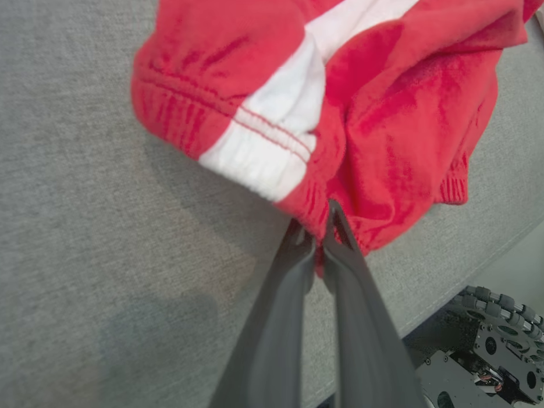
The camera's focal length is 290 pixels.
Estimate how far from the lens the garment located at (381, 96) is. 111 mm
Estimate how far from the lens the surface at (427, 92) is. 118 mm
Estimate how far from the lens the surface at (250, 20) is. 73 mm
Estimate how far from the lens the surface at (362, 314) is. 62 mm
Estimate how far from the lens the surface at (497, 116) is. 202 mm
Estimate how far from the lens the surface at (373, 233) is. 109 mm
